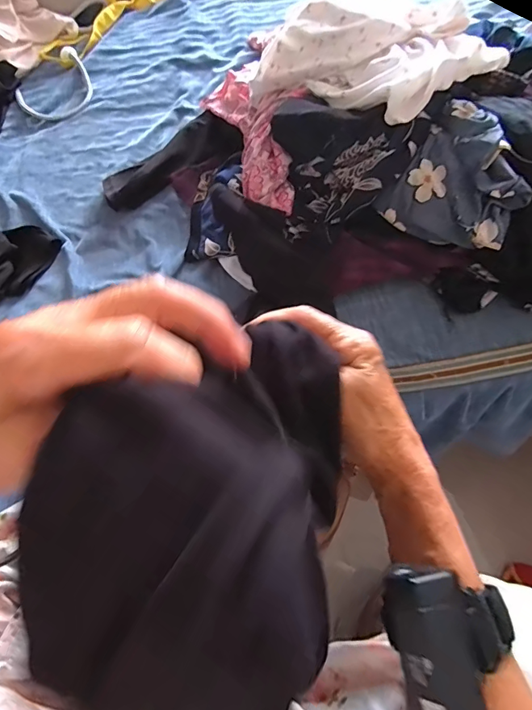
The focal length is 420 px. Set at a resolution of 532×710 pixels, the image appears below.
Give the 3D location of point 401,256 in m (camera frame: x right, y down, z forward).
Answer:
(0.141, -0.105, 0.447)

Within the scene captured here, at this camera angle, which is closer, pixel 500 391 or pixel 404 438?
pixel 404 438

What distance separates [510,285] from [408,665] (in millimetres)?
368

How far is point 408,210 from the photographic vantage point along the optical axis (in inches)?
16.89

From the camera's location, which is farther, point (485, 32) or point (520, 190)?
point (485, 32)

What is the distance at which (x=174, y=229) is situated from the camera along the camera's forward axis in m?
0.528

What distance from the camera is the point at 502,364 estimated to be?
1.497 feet

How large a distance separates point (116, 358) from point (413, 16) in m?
0.519

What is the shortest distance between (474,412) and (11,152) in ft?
2.396

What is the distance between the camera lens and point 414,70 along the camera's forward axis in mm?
398

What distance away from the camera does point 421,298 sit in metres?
0.465

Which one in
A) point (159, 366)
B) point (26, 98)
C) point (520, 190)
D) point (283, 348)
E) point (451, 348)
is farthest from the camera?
point (26, 98)

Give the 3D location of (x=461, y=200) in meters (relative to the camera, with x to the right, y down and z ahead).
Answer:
(0.189, -0.151, 0.411)

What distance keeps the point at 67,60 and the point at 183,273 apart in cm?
50.0

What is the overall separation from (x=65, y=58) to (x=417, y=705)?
903mm

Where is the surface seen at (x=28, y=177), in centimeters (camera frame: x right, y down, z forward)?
(-34.9, -26.0, 57.4)

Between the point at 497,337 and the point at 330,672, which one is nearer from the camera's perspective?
the point at 330,672

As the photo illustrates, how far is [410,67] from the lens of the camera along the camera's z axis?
0.400m

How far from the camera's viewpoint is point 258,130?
0.463m

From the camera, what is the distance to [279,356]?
253mm

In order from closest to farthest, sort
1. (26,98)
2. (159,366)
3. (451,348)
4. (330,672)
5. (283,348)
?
(159,366), (283,348), (330,672), (451,348), (26,98)

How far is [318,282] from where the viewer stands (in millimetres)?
440

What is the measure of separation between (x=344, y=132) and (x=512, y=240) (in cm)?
20.3
